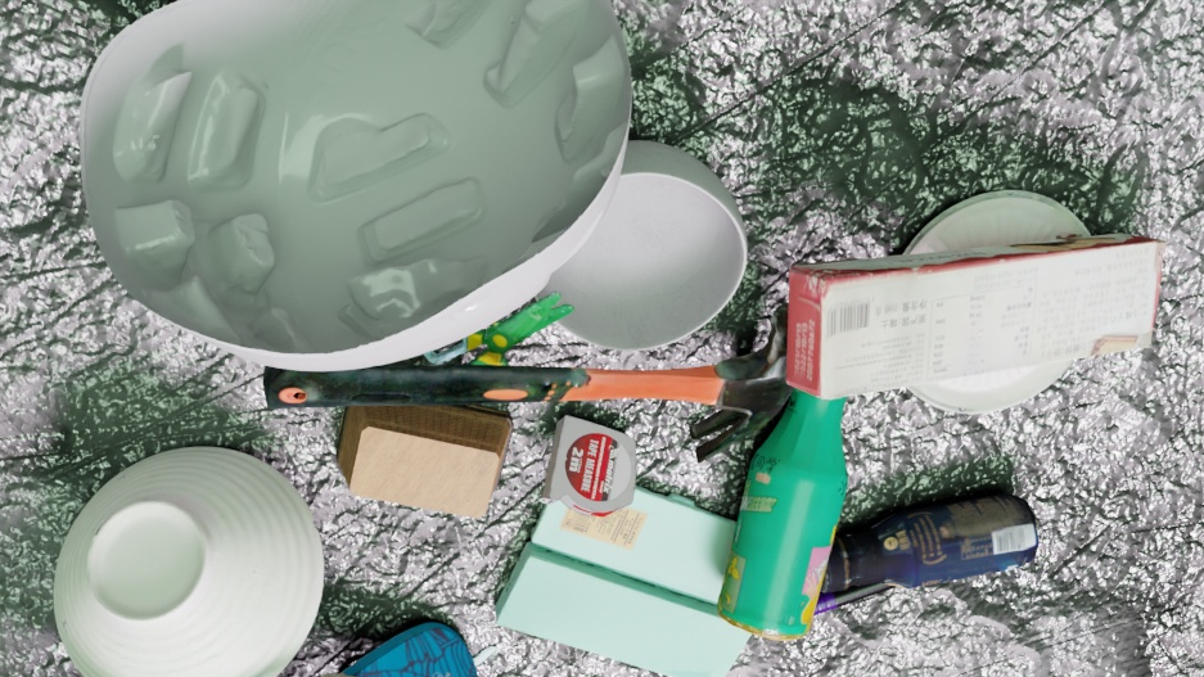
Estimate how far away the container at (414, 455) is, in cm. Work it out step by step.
Edge pixels: (338, 440), (501, 466)
Physical size ≈ 10.9 cm
Size in pixels = √((501 − 338)² + (466 − 440)²) = 165 px
Focal length ≈ 1180 px
Distance = focal length × physical size ÷ size in pixels = 1180 × 10.9 ÷ 165 = 78.0 cm
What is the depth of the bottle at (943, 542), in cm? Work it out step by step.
Edge pixels: (829, 562), (1036, 525)
Physical size ≈ 15.4 cm
Size in pixels = √((1036 − 829)² + (562 − 525)²) = 210 px
Distance = focal length × physical size ÷ size in pixels = 1180 × 15.4 ÷ 210 = 86.5 cm
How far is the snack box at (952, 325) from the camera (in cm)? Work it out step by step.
Edge pixels: (787, 335), (1157, 297)
Physical size ≈ 23.4 cm
Size in pixels = √((1157 − 787)² + (335 − 297)²) = 372 px
Distance = focal length × physical size ÷ size in pixels = 1180 × 23.4 ÷ 372 = 74.2 cm
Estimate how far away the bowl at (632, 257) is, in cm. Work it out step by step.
Edge pixels: (703, 163), (595, 346)
Physical size ≈ 13.0 cm
Size in pixels = √((703 − 595)² + (346 − 163)²) = 212 px
Distance = focal length × physical size ÷ size in pixels = 1180 × 13.0 ÷ 212 = 72.4 cm
